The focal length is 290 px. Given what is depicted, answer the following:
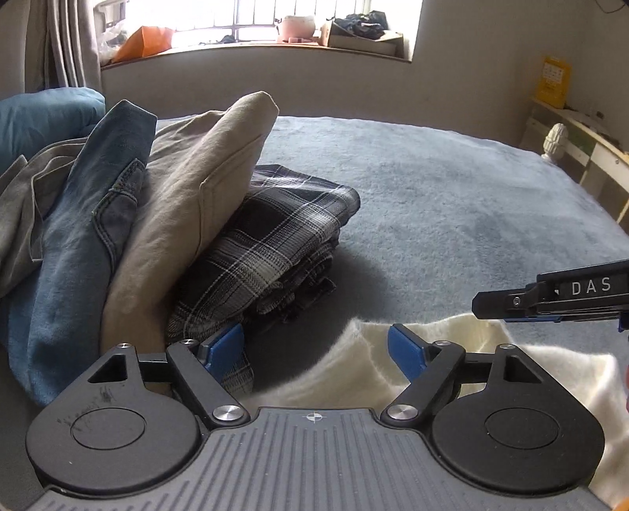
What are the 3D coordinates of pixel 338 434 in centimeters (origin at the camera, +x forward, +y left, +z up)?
(5.3, -0.5, -3.6)

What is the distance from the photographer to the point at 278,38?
1.27 m

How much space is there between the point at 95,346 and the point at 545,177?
0.83 meters

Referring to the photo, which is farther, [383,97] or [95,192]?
[383,97]

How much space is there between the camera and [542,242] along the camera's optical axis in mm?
331

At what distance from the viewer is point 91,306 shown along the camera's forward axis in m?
0.14

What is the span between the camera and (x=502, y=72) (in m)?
1.03

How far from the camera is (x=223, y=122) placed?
185 mm

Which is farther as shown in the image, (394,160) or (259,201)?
(394,160)

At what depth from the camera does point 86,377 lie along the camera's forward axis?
62mm

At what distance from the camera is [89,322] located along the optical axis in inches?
5.19

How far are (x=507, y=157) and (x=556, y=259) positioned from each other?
383mm

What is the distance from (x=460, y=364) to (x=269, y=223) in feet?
0.47

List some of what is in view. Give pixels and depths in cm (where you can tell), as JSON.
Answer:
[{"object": "white fluffy cloth", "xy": [397, 377]}, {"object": "blue-grey blanket", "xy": [433, 197], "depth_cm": 37.8}, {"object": "blue pillow", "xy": [39, 118]}]

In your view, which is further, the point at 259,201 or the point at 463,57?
the point at 463,57

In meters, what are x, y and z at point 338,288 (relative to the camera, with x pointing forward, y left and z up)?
(0.244, -0.019, -0.025)

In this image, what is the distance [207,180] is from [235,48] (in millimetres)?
1175

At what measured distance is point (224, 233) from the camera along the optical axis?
0.18m
